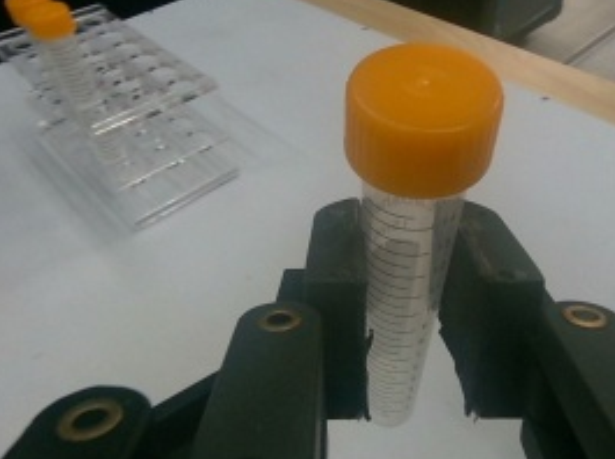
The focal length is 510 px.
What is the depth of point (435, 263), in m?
0.085
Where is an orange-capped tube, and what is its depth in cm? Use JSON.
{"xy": [423, 91], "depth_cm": 6.3}
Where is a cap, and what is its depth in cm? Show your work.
Location: (47, 17)
Endpoints: (22, 19), (73, 19)
Apparent span = 73 - 22 = 51 px
Physical span ≈ 2.4 cm
Distance = focal length * physical span / apparent span = 510 * 2.4 / 51 = 24.0 cm
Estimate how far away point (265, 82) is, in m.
0.435
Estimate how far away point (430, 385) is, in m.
0.242
